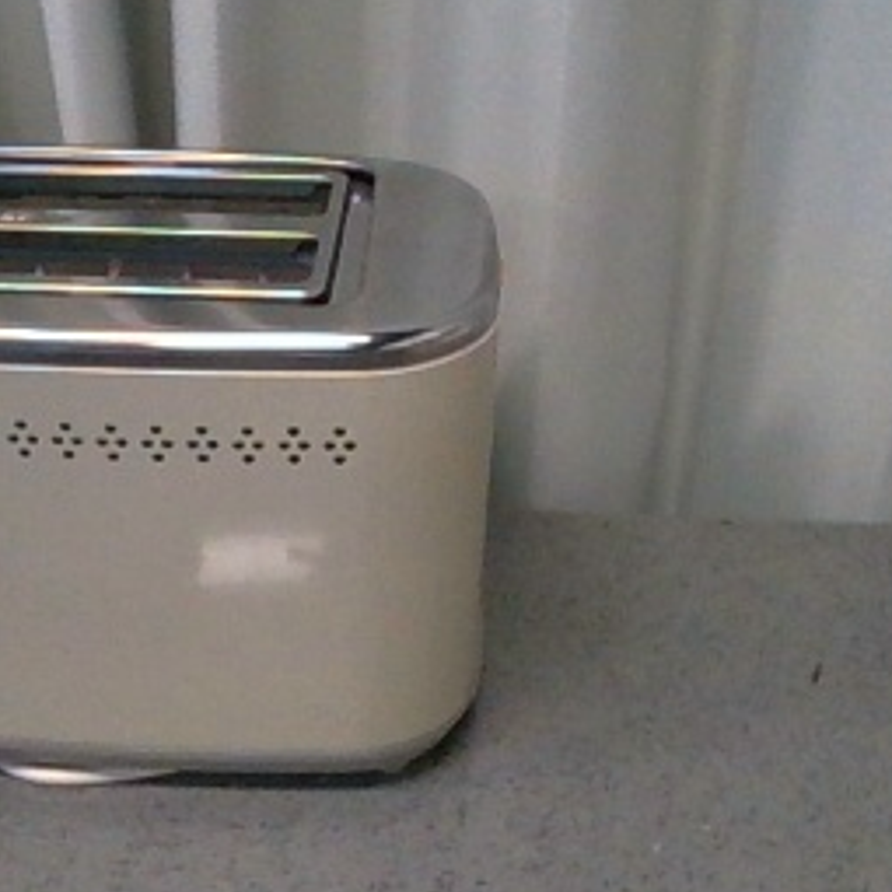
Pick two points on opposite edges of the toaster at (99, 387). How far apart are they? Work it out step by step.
Physical span ≈ 22.4 cm
Edge pixels: (99, 148), (99, 771)
Span in the image = 771 − 148 = 623 px
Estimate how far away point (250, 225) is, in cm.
45.8
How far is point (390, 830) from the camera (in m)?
0.475
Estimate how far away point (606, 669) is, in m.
0.545
